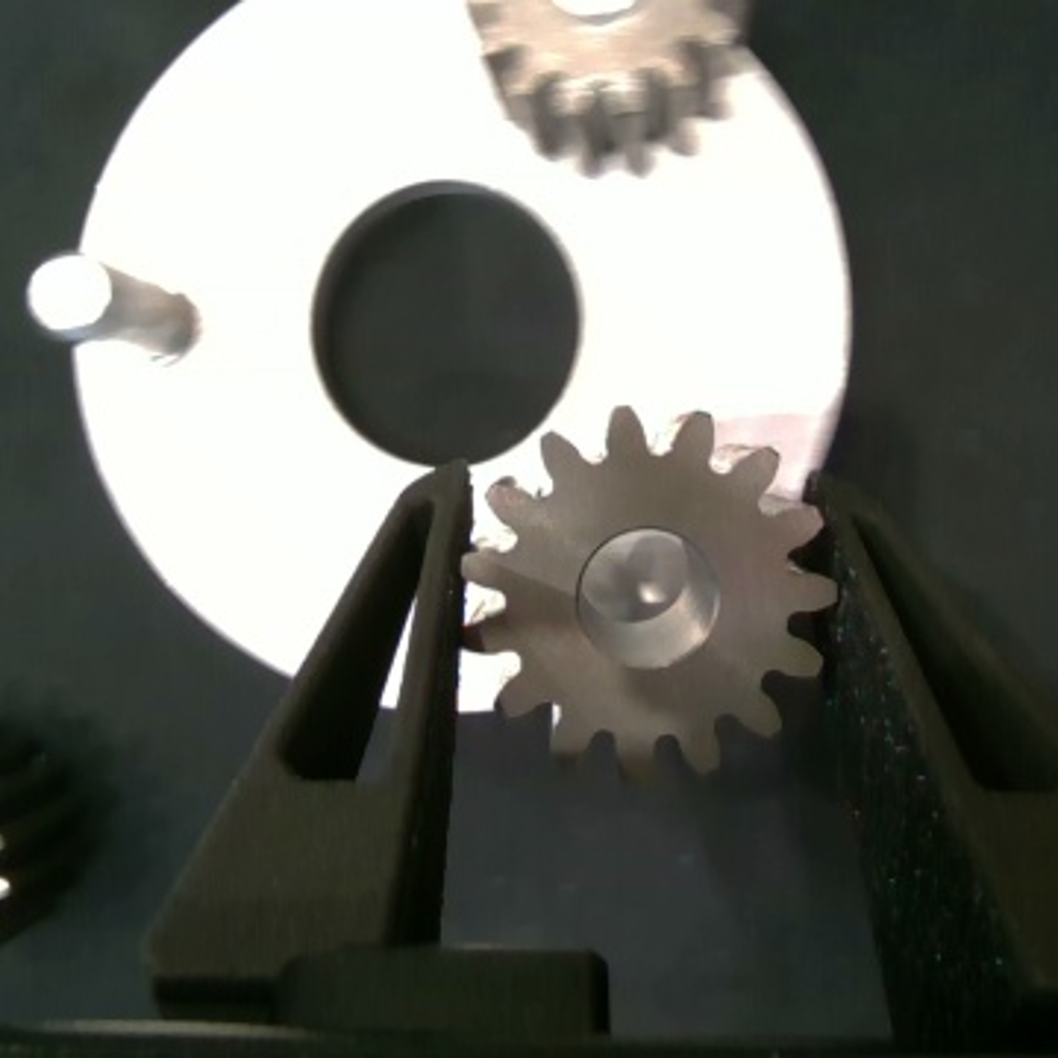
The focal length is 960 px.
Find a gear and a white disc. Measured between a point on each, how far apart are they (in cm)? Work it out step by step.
Gear: at (650, 583), depth: about 11.3 cm
White disc: at (324, 107), depth: about 16.9 cm
Difference in the image plane: about 9.7 cm
Depth difference = 16.9 - 11.3 = 5.6 cm
Total distance = sqrt(difference in the image plane^2 + depth difference^2) = sqrt(9.7^2 + 5.6^2) = 11.2 cm
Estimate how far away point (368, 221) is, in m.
0.17
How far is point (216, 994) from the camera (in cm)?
6.4
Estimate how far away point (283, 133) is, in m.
0.17
